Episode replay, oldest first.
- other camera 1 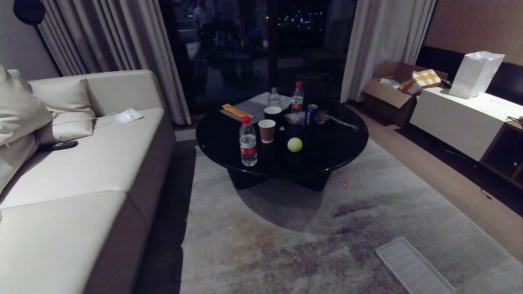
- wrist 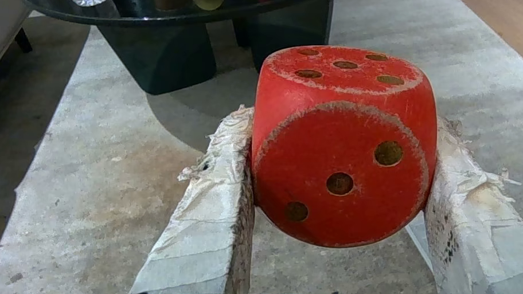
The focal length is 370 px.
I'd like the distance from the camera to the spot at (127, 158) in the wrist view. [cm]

About 103 cm from the camera.

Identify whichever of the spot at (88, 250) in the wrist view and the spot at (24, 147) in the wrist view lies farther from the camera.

The spot at (24, 147) in the wrist view.

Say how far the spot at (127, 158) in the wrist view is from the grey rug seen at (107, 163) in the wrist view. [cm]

It comes to 5 cm.

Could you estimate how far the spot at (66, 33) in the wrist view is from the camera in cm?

It's roughly 158 cm from the lens.

